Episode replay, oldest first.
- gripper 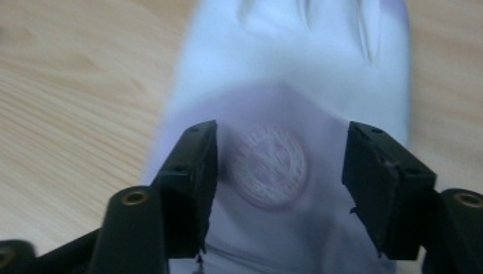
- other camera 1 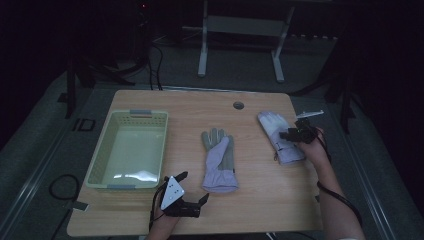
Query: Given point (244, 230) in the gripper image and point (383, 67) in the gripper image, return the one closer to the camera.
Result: point (244, 230) in the gripper image
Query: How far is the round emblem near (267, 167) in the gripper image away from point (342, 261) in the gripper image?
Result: approximately 3.5 centimeters
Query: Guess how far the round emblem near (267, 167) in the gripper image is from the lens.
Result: approximately 9.1 centimeters
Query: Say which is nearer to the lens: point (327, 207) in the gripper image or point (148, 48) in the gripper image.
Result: point (327, 207) in the gripper image
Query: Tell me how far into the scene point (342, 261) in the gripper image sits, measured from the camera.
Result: approximately 8.7 centimeters
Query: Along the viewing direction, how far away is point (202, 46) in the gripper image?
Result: approximately 12.9 centimeters
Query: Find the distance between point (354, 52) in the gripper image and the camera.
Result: approximately 12.5 centimeters
